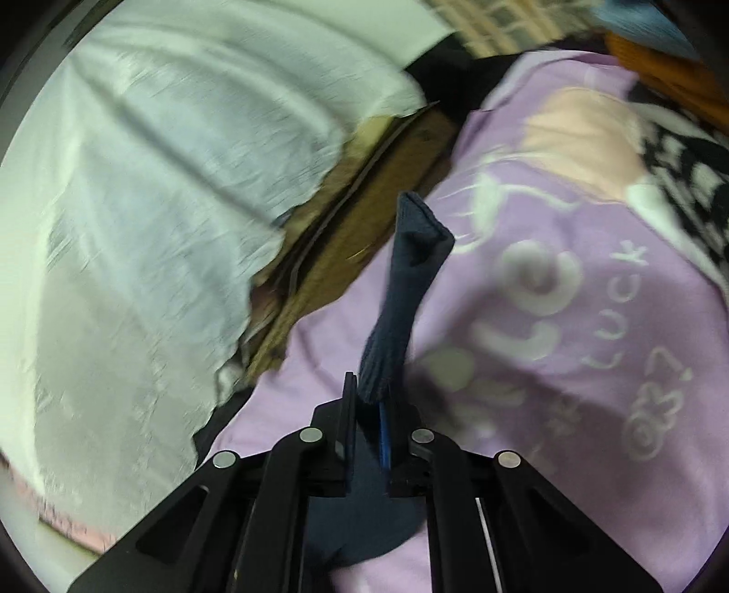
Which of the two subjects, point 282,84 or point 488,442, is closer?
point 488,442

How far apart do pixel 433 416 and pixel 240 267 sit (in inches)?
16.42

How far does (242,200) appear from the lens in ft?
1.373

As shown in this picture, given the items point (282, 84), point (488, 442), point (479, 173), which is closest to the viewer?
point (488, 442)

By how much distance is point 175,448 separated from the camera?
53.8cm

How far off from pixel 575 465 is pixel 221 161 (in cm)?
56.6

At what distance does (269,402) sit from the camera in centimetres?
31.1

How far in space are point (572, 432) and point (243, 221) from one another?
0.487 meters

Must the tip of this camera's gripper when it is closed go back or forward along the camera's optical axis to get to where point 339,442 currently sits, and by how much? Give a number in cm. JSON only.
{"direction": "back", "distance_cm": 4.9}

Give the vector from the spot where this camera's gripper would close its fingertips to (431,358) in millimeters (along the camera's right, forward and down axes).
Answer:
(44, 59, -3)

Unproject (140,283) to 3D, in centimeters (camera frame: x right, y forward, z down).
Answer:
(-43.7, 41.0, -5.2)

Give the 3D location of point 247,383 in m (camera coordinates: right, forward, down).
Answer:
(-0.257, 0.554, 0.158)

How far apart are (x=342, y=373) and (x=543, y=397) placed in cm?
16.8

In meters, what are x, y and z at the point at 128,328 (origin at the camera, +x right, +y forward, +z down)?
(-0.501, 0.431, 0.038)

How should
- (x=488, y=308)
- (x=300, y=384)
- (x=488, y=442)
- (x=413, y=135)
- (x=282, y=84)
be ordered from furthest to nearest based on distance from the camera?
(x=413, y=135)
(x=282, y=84)
(x=300, y=384)
(x=488, y=308)
(x=488, y=442)

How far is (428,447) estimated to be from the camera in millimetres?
74

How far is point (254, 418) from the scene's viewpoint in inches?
12.98

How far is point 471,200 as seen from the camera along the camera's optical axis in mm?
206

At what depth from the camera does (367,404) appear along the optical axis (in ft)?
0.368

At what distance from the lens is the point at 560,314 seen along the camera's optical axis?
0.450 feet

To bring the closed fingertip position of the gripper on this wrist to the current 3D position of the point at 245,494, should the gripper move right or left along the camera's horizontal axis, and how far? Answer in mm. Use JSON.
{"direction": "left", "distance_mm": 36}

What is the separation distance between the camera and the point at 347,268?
528mm

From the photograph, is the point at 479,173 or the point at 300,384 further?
the point at 300,384

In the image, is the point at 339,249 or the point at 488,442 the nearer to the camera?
the point at 488,442

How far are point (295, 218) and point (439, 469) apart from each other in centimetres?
48.5

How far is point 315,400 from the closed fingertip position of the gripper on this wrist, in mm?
139

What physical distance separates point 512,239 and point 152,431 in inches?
31.77
